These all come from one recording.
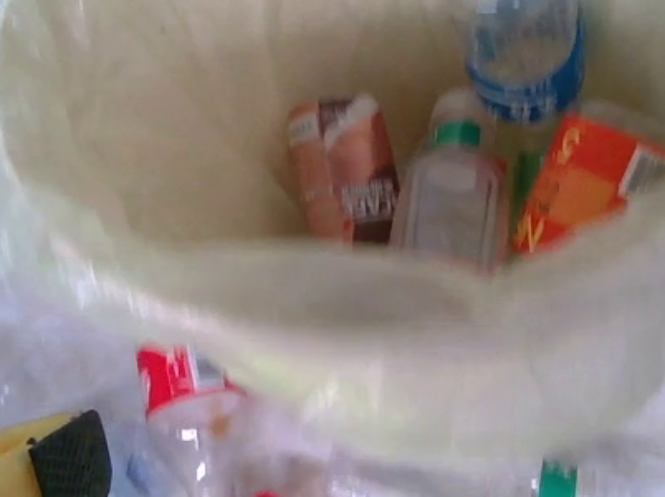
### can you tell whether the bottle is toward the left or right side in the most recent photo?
Right

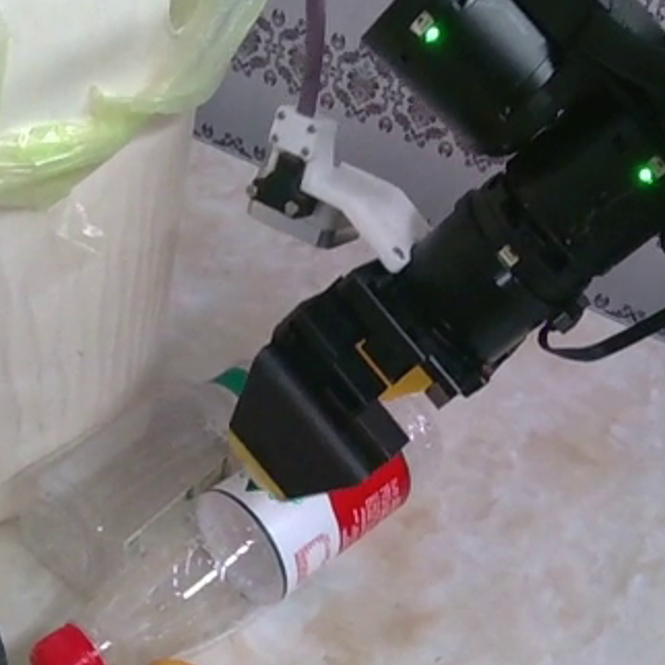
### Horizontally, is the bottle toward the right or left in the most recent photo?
Left

